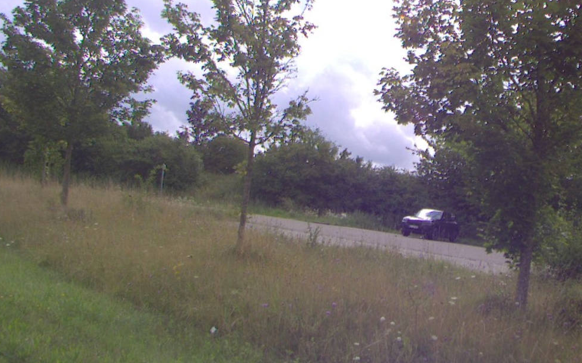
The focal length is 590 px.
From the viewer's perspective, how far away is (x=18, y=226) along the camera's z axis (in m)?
14.6

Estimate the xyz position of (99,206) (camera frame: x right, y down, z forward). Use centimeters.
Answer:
(-575, 77, 1953)

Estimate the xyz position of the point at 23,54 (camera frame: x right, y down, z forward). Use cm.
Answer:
(-686, -320, 1723)

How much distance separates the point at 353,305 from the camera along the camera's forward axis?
25.8 feet

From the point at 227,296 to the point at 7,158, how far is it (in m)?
45.0

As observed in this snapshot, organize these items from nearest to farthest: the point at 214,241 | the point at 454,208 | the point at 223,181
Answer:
the point at 214,241 < the point at 454,208 < the point at 223,181

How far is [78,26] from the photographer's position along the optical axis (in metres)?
18.7

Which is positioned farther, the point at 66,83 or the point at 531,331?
the point at 66,83

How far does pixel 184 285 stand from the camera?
8.94m

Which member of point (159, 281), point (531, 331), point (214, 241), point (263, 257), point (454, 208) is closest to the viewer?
point (531, 331)

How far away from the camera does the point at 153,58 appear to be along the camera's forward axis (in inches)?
727

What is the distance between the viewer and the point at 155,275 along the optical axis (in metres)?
9.06

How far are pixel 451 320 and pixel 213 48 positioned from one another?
6.97 m

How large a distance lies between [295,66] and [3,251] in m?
6.18

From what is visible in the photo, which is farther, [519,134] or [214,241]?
[214,241]

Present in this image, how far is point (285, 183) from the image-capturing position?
137 feet

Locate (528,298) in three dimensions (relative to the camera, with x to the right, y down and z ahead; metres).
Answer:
(3.50, 1.66, 8.14)

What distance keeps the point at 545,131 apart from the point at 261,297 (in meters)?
4.86

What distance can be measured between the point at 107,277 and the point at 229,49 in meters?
4.45

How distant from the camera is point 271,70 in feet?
40.9

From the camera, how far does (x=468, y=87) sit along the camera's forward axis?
715 centimetres

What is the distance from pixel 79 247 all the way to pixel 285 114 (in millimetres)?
4526

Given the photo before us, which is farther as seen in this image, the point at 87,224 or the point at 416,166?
the point at 416,166
